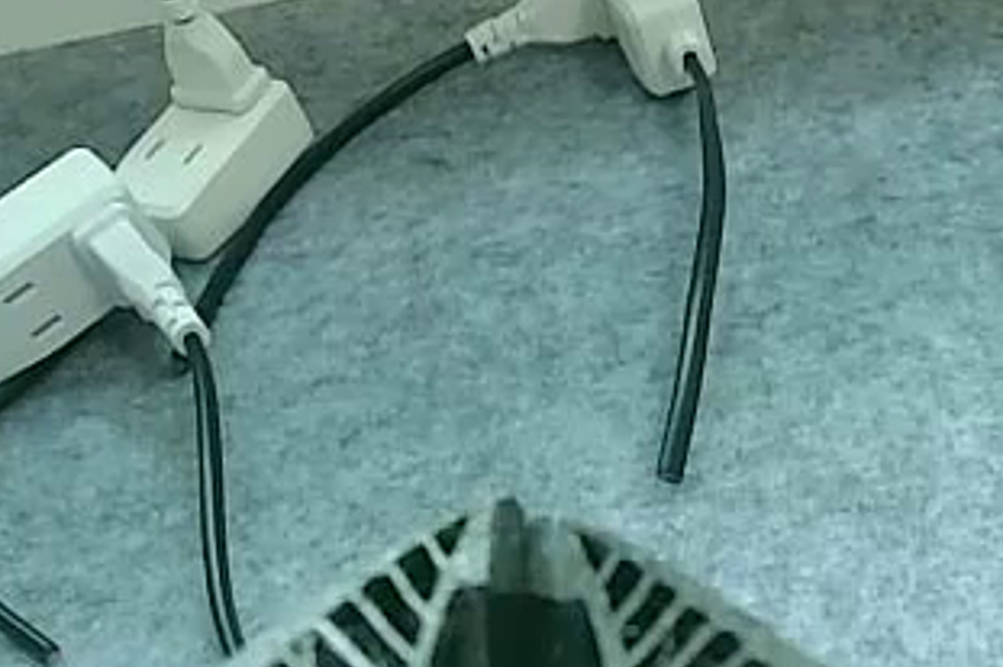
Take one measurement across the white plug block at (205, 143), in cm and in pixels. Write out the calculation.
Physical size ~ 3.4 cm
Edge pixels: (169, 107), (260, 199)
Apparent size = sqrt((260 - 169)**2 + (199 - 107)**2) = 129 px
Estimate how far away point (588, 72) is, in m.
0.387
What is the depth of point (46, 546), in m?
0.280
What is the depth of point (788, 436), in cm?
27.3
